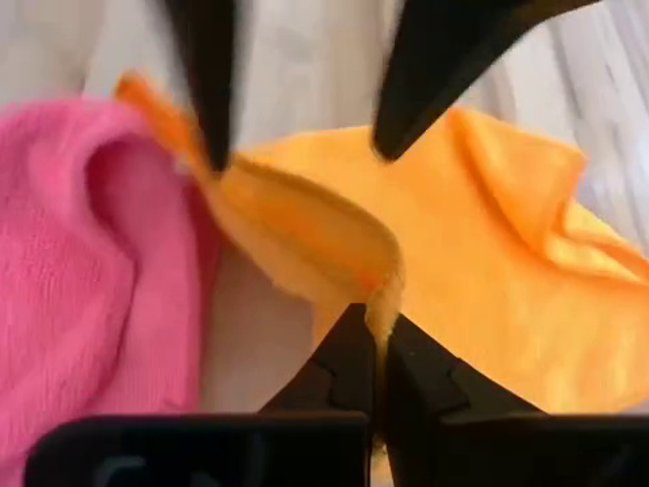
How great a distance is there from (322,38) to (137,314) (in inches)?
8.86

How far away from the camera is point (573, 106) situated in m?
0.319

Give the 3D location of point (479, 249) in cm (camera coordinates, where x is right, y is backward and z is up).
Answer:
(8.8, -24.4, -0.3)

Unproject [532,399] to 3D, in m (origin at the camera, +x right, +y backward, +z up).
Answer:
(0.105, -0.216, -0.079)

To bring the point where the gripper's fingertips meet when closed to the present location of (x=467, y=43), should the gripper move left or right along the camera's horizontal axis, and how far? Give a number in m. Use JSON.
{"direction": "right", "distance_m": 0.022}

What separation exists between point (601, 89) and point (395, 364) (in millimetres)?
354

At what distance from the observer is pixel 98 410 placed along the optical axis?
0.513 feet

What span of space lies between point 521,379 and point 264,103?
213 mm

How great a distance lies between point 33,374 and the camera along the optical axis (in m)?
0.151

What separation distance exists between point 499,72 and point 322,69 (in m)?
0.135

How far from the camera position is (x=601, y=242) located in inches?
9.80

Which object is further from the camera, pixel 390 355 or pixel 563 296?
pixel 563 296

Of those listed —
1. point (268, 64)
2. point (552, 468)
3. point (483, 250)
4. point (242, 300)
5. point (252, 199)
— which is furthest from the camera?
point (268, 64)

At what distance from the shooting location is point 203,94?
0.094 metres

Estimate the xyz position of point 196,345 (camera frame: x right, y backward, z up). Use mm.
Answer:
(-51, -176, -41)

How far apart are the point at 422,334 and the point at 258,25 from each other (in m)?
0.275

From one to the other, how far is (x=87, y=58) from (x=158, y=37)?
0.045 metres

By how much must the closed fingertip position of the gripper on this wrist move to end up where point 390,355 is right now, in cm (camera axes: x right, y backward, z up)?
(-0.1, 2.6, -0.2)

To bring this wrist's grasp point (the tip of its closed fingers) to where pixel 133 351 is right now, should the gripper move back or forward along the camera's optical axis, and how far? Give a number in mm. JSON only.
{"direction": "forward", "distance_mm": 57}

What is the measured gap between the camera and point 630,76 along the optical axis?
346 mm

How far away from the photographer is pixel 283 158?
0.802 feet

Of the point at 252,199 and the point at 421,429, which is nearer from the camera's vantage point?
the point at 421,429

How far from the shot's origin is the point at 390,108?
139 mm

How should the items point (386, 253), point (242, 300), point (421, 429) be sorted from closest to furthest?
point (421, 429) → point (386, 253) → point (242, 300)

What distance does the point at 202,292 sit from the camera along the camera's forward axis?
197 mm

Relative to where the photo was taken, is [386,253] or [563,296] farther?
[563,296]

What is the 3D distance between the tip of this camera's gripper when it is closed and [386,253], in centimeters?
1.7
